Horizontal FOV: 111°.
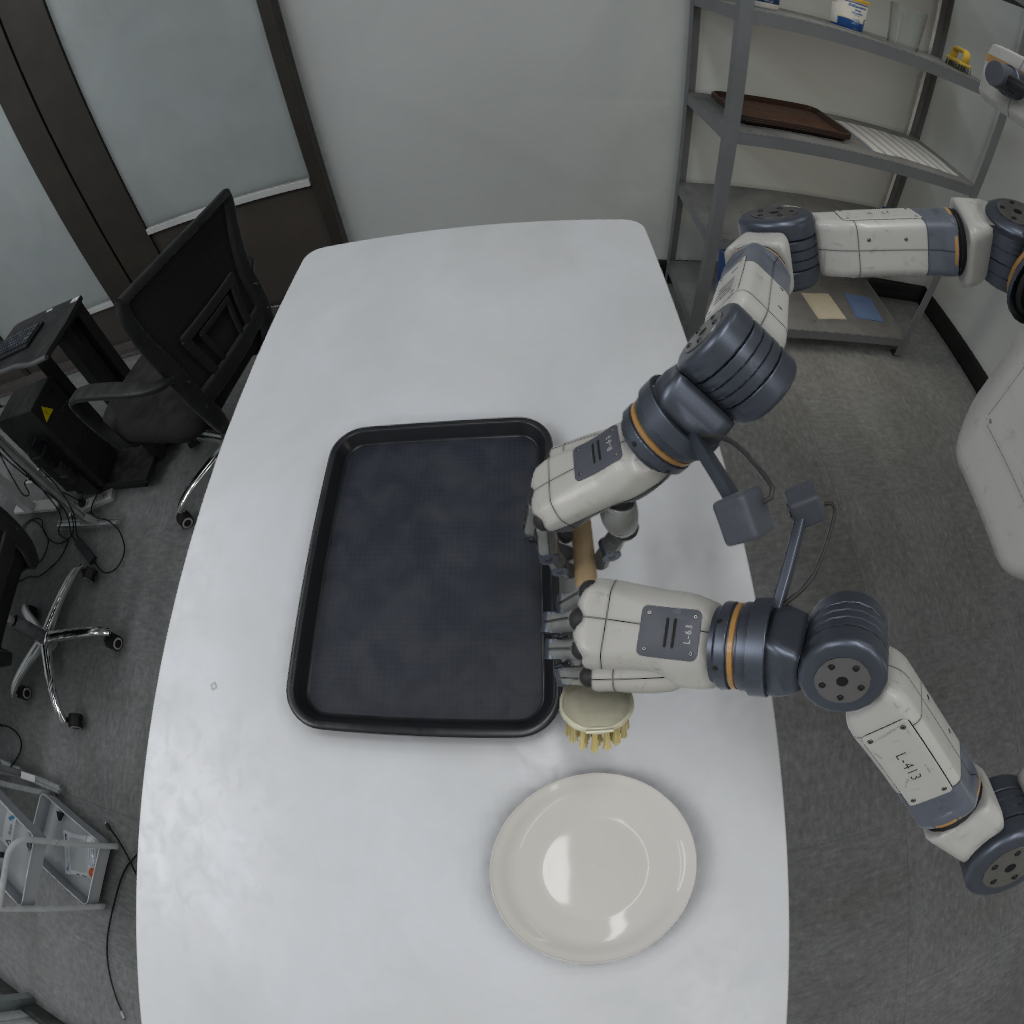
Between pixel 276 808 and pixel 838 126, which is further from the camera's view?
pixel 838 126

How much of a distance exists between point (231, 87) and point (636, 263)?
1.575 meters

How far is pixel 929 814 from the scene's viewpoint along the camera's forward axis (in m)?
0.248

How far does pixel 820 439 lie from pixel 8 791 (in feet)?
10.387

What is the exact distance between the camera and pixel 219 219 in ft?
3.441

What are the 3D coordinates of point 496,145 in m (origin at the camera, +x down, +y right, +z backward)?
(-1.300, -0.055, -1.567)

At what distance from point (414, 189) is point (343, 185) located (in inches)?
10.85

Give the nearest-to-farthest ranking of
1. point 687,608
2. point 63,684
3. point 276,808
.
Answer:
point 687,608
point 276,808
point 63,684

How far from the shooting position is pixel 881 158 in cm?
107.6

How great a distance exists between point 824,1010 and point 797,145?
7.612 ft

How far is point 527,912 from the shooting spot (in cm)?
40.7

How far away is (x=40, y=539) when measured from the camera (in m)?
1.641

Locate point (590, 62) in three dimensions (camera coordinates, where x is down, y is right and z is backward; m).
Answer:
(-1.472, 0.257, -1.281)

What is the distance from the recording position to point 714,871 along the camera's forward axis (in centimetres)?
41.7

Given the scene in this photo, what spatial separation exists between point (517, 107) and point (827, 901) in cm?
251.4

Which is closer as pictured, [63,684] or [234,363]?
[234,363]

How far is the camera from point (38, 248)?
1555mm

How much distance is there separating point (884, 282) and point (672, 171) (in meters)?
1.216

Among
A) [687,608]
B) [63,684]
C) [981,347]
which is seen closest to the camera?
[687,608]

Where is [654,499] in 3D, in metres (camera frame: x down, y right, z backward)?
(-0.016, 0.177, -0.643)

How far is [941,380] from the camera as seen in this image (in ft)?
5.555

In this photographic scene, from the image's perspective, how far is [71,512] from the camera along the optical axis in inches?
60.32

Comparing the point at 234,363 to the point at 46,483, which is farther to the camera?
the point at 46,483
